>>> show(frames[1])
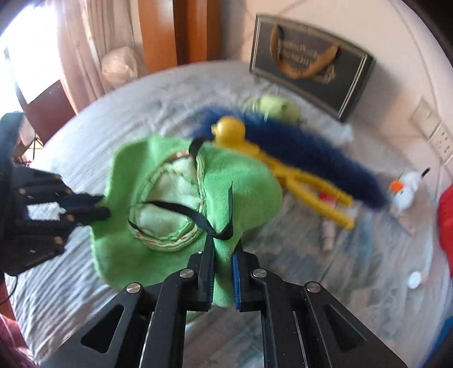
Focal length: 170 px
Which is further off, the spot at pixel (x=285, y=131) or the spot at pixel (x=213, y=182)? spot at pixel (x=285, y=131)
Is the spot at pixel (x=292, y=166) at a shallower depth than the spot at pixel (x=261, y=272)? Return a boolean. False
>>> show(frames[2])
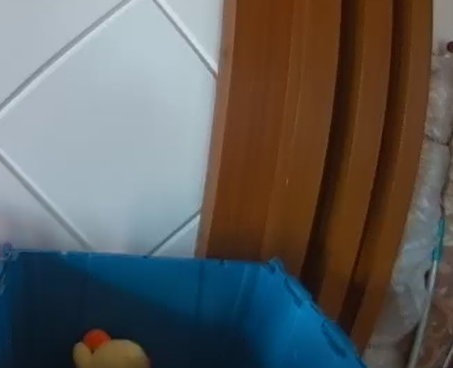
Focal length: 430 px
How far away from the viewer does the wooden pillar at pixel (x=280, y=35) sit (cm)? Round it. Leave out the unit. 77
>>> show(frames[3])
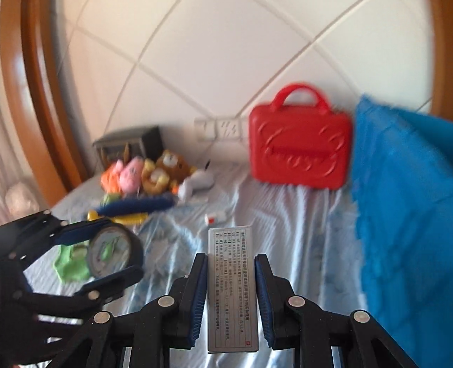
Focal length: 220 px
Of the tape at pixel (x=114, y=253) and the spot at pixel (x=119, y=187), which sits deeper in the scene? spot at pixel (x=119, y=187)
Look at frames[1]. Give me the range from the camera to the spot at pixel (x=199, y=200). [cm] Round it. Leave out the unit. 16
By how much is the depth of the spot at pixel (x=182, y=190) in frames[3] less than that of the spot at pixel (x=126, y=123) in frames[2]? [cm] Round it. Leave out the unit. 18
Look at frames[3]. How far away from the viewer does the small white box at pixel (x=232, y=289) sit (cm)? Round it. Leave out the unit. 10
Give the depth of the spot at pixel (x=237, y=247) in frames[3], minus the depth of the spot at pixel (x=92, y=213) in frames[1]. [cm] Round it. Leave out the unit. -3
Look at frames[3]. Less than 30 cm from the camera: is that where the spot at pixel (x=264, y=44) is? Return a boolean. False
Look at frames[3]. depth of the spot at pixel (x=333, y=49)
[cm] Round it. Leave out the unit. 51
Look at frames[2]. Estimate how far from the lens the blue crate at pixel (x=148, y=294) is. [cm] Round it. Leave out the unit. 59
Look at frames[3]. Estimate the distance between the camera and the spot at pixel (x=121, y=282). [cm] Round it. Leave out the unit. 14
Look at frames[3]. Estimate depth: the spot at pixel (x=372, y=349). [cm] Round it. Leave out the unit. 4
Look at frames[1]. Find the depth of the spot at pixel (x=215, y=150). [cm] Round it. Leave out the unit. 15
